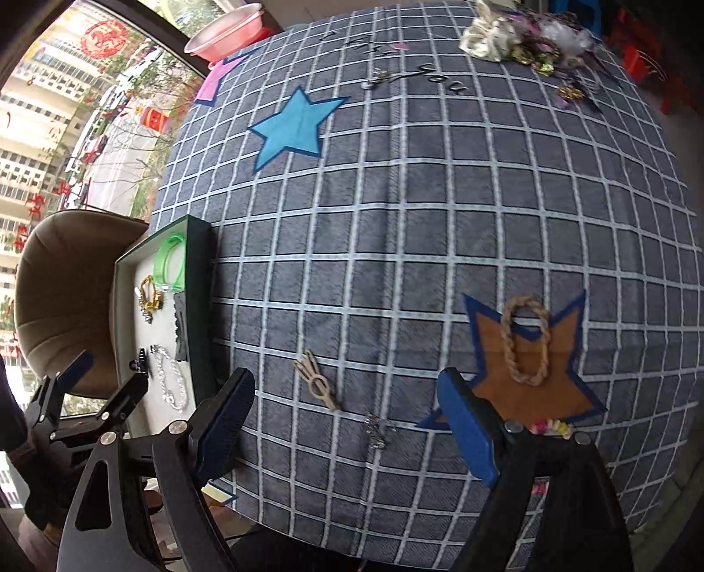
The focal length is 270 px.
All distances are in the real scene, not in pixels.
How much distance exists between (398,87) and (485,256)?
20.0 cm

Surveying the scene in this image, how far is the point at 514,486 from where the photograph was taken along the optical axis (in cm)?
4.6

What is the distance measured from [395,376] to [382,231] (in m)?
0.114

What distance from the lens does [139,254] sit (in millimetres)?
316

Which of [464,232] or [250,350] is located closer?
[464,232]

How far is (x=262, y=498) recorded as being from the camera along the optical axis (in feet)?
0.758

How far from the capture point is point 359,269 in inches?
8.47

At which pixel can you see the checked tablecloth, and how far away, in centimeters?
[440,219], 19.7 centimeters

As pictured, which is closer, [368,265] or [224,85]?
[368,265]

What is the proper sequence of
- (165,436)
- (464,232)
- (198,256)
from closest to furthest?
(165,436)
(464,232)
(198,256)

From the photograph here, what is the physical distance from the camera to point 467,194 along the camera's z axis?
0.625ft

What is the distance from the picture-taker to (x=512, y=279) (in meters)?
0.175

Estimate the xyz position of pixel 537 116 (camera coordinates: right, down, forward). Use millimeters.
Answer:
(188, -180, 167)

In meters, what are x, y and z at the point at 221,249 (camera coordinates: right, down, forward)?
(-0.135, -0.056, 0.274)

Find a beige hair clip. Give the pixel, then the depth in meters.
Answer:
(317, 382), 0.218 meters

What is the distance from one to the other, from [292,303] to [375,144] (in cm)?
16.6

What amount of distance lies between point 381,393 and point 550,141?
0.275m

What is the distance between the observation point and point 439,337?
0.627 feet

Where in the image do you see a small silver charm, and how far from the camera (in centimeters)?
(378, 429), 19.9 centimeters

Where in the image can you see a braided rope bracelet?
(526,341)

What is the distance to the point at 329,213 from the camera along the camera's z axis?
231 mm
